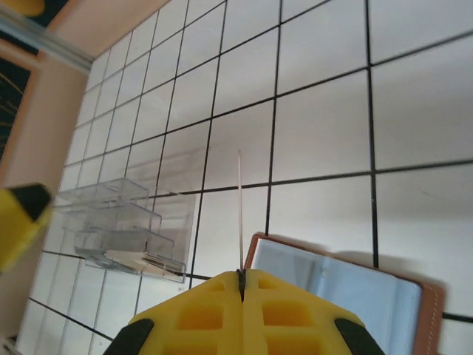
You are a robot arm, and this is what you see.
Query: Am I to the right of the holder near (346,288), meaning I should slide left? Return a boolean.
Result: False
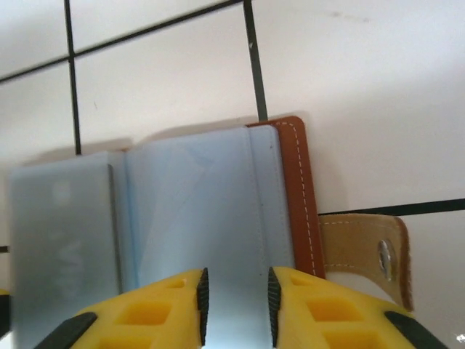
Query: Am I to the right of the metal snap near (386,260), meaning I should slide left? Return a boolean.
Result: False
